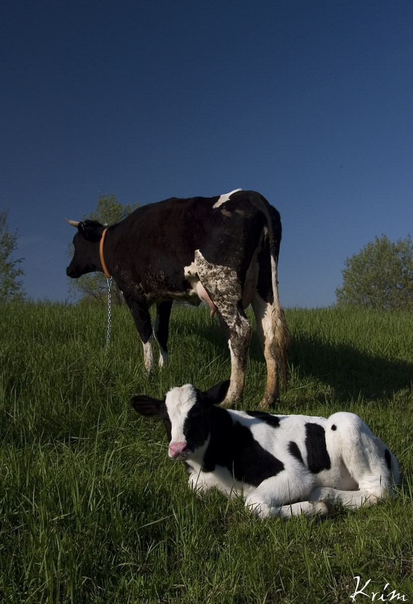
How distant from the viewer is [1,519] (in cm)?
346

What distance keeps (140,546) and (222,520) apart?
2.44 feet

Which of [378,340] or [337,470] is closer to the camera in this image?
[337,470]

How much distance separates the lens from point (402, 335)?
12.1 meters

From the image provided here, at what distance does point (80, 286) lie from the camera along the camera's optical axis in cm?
4200

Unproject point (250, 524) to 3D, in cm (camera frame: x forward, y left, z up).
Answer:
(359, -31, -160)

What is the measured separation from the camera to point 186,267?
7.31 metres

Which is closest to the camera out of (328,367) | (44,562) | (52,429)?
(44,562)

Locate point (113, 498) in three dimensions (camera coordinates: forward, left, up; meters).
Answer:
(3.71, 0.69, -1.45)

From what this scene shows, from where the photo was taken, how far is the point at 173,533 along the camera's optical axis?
140 inches

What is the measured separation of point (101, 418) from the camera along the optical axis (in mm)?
5871

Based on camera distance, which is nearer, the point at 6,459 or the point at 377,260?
the point at 6,459

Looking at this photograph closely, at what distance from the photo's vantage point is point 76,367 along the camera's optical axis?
7.13 metres

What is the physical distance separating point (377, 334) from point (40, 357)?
8098mm

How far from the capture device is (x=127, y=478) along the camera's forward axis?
4.33 meters

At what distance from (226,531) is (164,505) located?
522 millimetres

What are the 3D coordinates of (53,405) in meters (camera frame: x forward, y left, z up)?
(5.78, 1.77, -1.20)

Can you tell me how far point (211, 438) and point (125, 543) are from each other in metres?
1.18

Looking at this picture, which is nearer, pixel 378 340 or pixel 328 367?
pixel 328 367

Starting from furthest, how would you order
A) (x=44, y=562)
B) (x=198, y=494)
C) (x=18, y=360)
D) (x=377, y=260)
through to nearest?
(x=377, y=260)
(x=18, y=360)
(x=198, y=494)
(x=44, y=562)

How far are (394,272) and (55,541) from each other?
165 feet

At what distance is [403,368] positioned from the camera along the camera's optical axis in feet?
32.7

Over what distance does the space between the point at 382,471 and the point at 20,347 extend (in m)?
6.09
